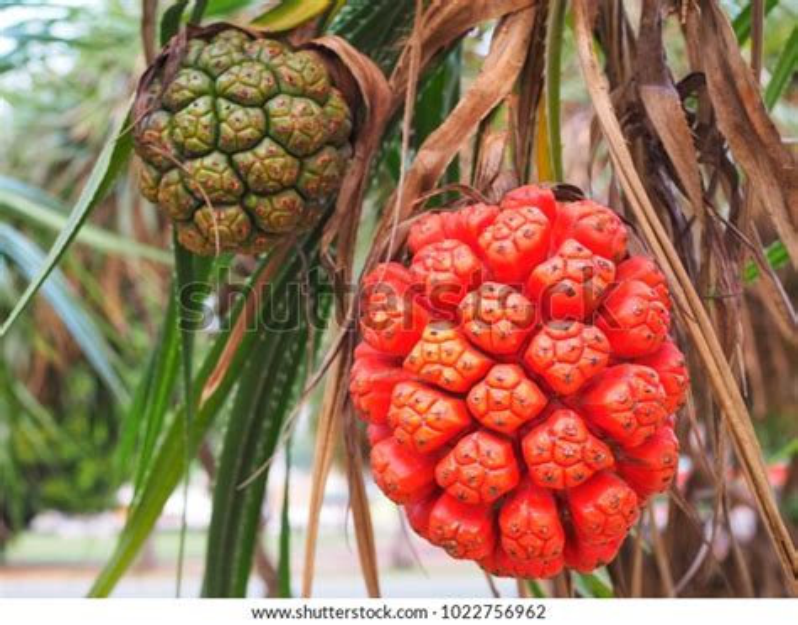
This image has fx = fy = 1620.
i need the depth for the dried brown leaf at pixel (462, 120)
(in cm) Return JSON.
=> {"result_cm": 85.1}
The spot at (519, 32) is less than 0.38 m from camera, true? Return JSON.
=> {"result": false}
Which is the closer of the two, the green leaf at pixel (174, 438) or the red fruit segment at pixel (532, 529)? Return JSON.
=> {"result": "red fruit segment"}
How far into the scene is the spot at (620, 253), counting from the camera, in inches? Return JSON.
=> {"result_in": 31.5}
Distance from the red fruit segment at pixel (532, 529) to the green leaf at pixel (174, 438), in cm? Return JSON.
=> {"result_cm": 37.3}
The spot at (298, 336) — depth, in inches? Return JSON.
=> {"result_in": 42.7}
